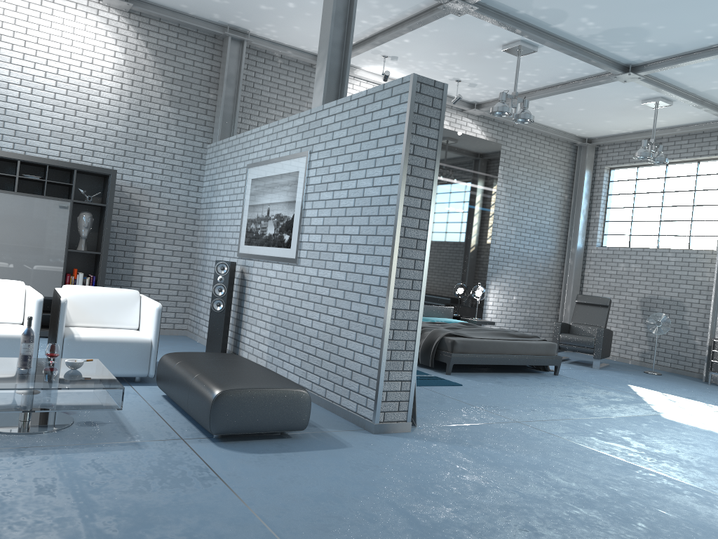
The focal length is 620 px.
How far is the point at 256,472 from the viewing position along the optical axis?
10.7ft

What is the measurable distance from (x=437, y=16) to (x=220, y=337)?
161 inches

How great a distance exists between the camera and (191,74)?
7.95 metres

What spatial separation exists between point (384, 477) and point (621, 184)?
9.67 metres

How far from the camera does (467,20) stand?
694 cm

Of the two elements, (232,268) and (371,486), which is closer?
(371,486)

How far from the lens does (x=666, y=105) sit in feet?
29.5

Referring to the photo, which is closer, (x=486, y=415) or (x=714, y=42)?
(x=486, y=415)

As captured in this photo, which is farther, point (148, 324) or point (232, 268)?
point (232, 268)

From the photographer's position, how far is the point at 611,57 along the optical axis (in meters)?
7.54

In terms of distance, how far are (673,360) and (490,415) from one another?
621 centimetres

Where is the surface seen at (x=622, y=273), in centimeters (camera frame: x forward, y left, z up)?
(1101, -467, -7)

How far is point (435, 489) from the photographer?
331 centimetres

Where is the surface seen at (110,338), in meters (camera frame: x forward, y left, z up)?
(4.87, 1.95, -0.54)

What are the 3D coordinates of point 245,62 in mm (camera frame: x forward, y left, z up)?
(8313, 1523, 2761)

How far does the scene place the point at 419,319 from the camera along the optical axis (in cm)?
443

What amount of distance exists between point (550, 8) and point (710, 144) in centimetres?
506

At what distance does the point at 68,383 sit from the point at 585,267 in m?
10.1

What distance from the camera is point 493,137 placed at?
10.7 metres

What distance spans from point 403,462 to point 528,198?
27.5ft

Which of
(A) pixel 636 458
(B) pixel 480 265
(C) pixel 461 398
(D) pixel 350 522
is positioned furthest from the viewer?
(B) pixel 480 265

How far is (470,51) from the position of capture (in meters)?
7.87

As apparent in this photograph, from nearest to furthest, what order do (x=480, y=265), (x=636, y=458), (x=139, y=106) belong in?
(x=636, y=458)
(x=139, y=106)
(x=480, y=265)
